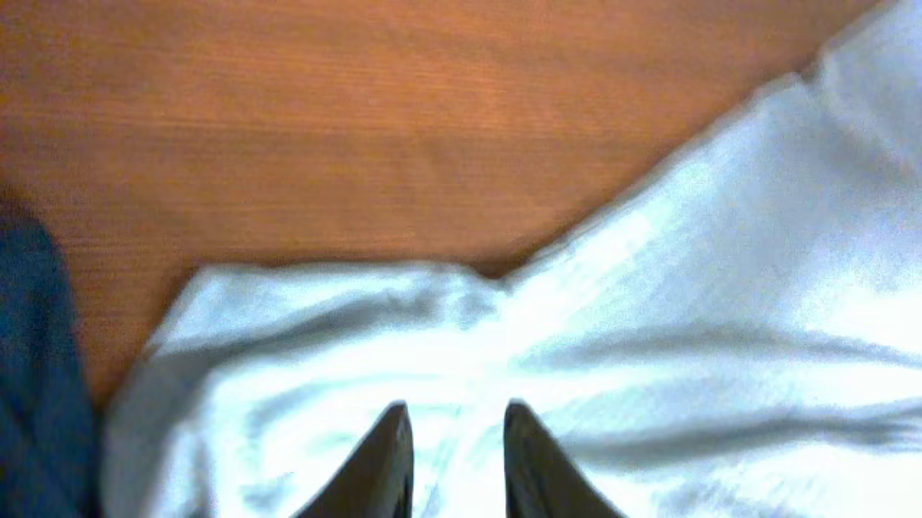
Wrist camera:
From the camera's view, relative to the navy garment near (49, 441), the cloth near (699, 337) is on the right.
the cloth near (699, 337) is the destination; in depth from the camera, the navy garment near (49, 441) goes farther
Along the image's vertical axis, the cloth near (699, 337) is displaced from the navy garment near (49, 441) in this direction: up.
